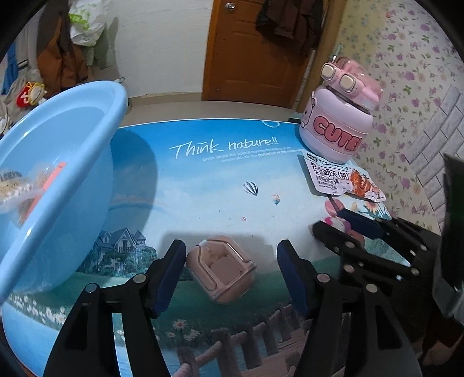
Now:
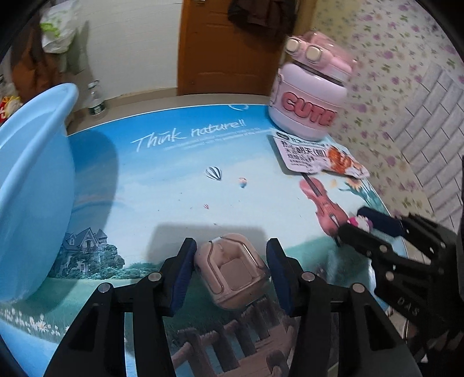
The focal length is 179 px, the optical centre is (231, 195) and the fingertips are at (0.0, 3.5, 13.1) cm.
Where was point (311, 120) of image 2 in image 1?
[339, 144]
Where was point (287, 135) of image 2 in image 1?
[316, 157]
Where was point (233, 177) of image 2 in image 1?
[267, 193]
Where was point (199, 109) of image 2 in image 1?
[233, 122]
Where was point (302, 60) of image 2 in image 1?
[335, 87]
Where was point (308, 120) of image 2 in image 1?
[336, 144]
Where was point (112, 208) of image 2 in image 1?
[151, 211]
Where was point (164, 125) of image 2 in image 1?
[201, 135]
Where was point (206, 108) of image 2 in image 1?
[240, 122]
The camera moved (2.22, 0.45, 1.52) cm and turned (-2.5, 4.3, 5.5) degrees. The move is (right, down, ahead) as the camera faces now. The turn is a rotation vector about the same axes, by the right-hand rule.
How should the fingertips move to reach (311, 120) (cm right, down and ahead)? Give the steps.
In image 1: (339, 144)
Lens distortion: too large to triangulate
Estimated depth ≈ 20.1 cm
Right of the camera ≈ 10.5 cm
Down from the camera ≈ -9.9 cm
Offset = (right, down, depth) − fingertips = (10.5, -9.9, 20.1) − (0.0, 3.5, 13.1) = (10.5, -13.4, 7.0) cm
Between the fingers? no
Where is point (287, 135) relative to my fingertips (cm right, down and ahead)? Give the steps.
In image 1: (316, 157)
Lens distortion: too large to triangulate
Estimated depth ≈ 22.4 cm
Right of the camera ≈ 7.6 cm
Down from the camera ≈ -8.1 cm
Offset = (right, down, depth) − fingertips = (7.6, -8.1, 22.4) − (0.0, 3.5, 13.1) = (7.6, -11.6, 9.3) cm
Between the fingers? no
